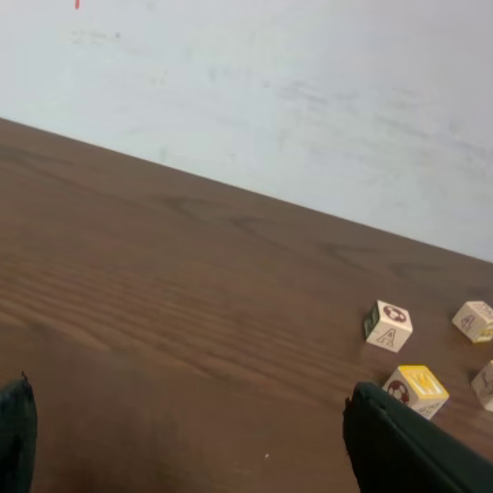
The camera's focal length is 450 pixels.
Does the left side of the frame lie nearer to the pale hammer block at column 412, row 385 than the right side does?
=> No.
From the camera's view, is it false that the pale hammer block at column 412, row 385 is to the right of the gripper?
=> No.
